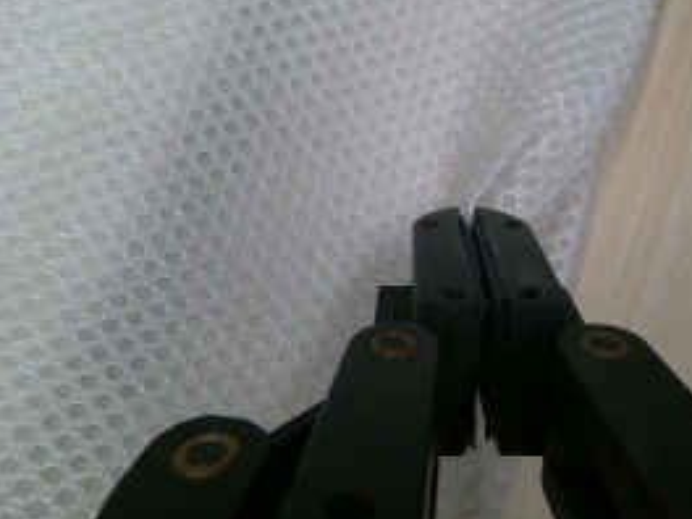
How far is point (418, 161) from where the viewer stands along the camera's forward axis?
11.5 cm

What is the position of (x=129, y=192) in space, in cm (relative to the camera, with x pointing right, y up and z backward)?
(-4.3, 1.4, -12.2)

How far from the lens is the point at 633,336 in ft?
0.236

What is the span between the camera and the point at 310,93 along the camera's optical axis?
12.3cm

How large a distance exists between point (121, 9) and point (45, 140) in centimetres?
3.2

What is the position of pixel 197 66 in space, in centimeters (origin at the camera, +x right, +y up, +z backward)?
(-3.0, 4.0, -12.4)

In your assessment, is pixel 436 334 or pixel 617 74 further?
pixel 617 74

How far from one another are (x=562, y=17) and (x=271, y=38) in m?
0.065

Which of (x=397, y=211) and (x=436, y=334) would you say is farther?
(x=397, y=211)

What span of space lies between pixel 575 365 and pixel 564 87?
7.4cm

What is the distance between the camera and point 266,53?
124mm

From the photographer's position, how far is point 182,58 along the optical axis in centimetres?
12.5

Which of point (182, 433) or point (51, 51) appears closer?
point (182, 433)

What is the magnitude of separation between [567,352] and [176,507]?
0.157ft

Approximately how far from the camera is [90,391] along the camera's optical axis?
117 mm

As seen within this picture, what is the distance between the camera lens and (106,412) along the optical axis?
116 millimetres

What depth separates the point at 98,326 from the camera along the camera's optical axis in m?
0.119

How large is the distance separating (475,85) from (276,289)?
6.0 cm

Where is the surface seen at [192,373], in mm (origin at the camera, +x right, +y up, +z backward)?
(-29, -22, -117)

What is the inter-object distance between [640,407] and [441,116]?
0.249 feet

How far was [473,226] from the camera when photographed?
0.331 feet
